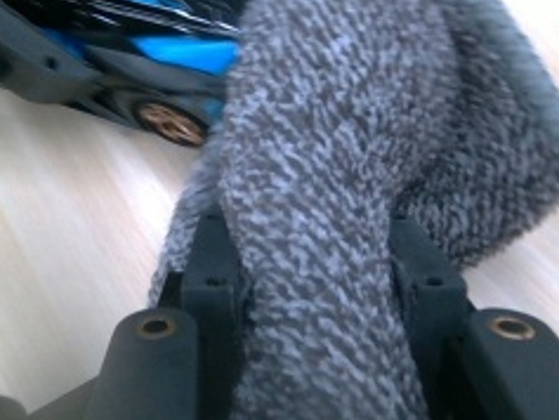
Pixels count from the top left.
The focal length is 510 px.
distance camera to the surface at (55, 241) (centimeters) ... 13.5
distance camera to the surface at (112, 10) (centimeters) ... 12.7
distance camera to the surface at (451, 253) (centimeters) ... 10.0
